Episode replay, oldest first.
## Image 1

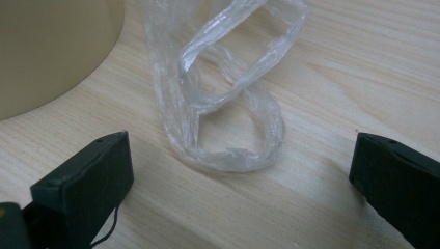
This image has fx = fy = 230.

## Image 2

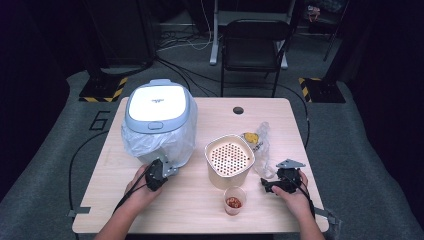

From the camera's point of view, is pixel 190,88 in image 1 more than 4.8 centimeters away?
Yes
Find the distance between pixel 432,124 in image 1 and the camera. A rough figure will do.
Around 11 centimeters
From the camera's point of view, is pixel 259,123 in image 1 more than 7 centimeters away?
Yes
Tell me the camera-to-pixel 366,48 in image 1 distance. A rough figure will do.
Around 13 centimeters
